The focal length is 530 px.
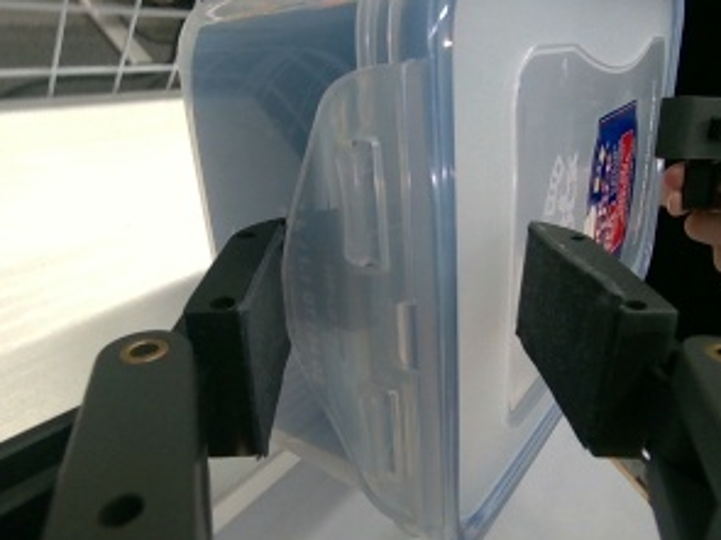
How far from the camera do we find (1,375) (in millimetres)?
308

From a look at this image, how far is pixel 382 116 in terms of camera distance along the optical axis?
0.097 meters

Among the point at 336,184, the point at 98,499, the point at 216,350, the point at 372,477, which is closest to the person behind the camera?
the point at 98,499

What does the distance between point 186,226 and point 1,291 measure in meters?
0.140

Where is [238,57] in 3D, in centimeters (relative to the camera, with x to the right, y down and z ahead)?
(-3.1, -5.4, 13.5)

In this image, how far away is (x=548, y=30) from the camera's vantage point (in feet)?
0.476

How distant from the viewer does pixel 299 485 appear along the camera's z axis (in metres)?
0.357

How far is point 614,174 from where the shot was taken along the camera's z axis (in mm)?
219

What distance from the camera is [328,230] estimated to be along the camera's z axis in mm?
115

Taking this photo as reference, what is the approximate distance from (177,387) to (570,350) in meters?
0.066

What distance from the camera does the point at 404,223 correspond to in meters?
0.102

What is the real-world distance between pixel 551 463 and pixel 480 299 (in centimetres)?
43.1

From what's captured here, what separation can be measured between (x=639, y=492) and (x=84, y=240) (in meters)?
0.567

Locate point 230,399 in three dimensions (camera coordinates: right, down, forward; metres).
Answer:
(-0.020, 0.020, 0.084)

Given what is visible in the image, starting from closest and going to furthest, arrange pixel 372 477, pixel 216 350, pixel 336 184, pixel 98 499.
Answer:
pixel 98 499
pixel 216 350
pixel 336 184
pixel 372 477

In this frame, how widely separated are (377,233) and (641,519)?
1.811ft

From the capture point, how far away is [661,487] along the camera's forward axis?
7.6cm

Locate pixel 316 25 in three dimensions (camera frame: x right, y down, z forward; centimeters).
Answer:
(-0.9, -5.1, 11.1)

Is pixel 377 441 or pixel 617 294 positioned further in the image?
pixel 377 441

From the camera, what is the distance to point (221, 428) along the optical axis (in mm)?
85

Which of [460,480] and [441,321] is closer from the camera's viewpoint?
[441,321]

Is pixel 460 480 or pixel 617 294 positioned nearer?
pixel 617 294

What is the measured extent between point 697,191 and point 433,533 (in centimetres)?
22.6
